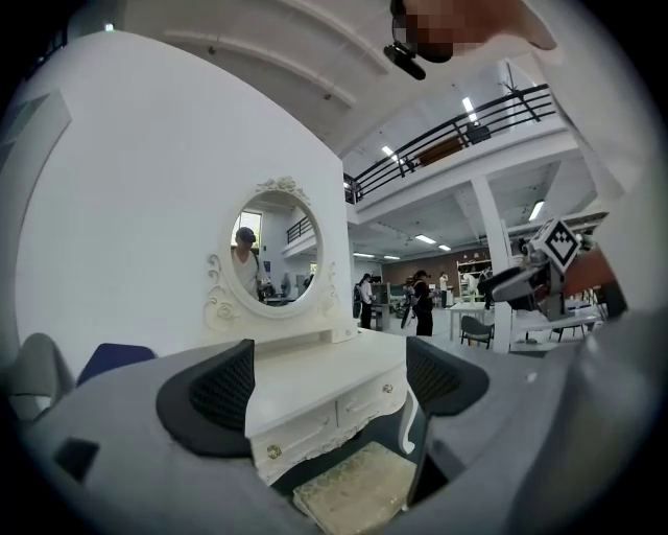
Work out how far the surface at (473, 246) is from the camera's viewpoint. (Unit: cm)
538.8

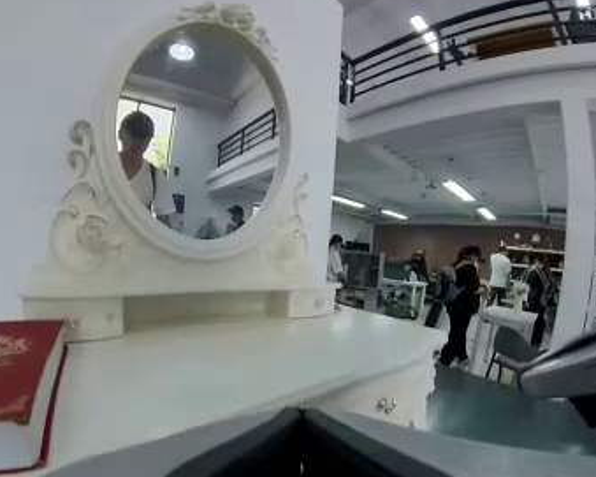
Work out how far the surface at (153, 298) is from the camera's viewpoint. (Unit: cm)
49.8

